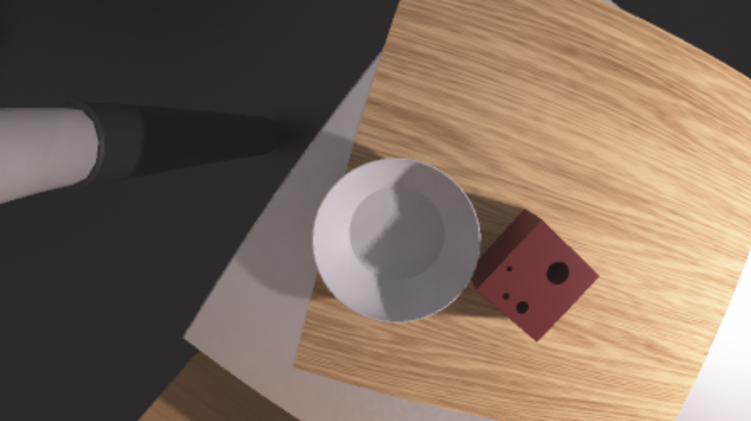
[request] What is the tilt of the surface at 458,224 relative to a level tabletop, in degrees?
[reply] 47
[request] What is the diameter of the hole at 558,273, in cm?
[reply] 2.0
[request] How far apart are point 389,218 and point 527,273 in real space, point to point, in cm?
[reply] 13.2
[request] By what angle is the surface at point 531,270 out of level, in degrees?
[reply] 0
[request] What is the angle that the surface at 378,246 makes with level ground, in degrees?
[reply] 0
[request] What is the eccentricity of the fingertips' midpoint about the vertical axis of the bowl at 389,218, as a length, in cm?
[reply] 2.1
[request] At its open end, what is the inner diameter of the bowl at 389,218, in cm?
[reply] 13.8
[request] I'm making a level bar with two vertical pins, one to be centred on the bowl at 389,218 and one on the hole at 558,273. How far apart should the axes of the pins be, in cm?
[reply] 13.7
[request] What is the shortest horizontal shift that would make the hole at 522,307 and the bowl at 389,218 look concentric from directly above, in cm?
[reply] 11.8
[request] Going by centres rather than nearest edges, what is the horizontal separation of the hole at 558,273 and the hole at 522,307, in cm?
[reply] 4.2
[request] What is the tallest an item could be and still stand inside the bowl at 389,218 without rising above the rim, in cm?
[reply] 3.8
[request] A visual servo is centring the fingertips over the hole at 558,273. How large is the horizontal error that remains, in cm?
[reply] 12.1
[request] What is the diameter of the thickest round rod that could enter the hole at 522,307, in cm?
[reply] 1.1
